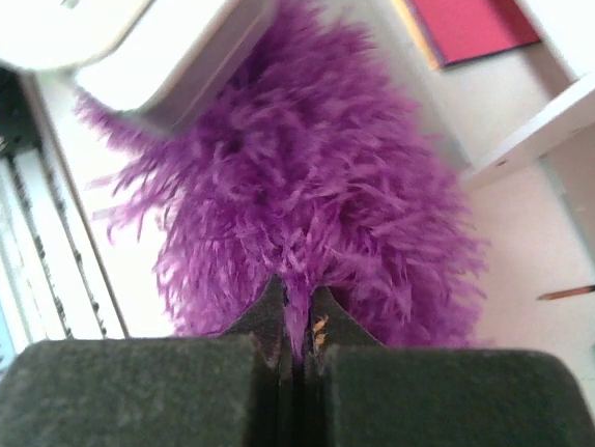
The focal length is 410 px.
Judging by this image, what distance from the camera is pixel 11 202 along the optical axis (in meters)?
0.417

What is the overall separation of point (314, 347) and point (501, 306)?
1.456ft

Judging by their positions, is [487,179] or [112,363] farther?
[487,179]

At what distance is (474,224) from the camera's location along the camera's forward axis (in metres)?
0.479

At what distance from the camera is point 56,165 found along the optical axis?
436mm

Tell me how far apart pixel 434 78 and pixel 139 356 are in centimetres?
40.2

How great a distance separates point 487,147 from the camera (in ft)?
1.201

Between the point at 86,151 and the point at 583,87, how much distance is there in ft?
1.472

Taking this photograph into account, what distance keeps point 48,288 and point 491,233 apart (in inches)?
18.91

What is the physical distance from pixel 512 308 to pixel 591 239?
0.450 feet

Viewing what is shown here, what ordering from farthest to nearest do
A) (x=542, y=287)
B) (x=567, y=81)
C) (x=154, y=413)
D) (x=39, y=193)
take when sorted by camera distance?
1. (x=542, y=287)
2. (x=39, y=193)
3. (x=567, y=81)
4. (x=154, y=413)

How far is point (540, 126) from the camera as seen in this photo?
29.0cm

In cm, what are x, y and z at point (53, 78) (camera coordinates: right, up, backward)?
(-27.4, 16.3, -46.4)

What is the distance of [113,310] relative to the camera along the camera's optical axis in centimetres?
40.0

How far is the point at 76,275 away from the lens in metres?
0.405

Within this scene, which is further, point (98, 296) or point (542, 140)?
point (98, 296)

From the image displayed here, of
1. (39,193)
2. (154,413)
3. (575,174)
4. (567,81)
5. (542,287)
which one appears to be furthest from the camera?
(575,174)

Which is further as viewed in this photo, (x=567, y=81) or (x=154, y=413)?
(x=567, y=81)

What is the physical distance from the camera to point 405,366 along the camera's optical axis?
33 mm

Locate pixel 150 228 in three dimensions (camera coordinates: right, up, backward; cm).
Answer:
(-15.2, -0.5, -42.8)

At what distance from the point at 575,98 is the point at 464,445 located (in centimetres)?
29.9

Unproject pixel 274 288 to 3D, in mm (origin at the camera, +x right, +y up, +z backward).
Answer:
(-7, -19, -117)

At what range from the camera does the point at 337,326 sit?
3.55 inches
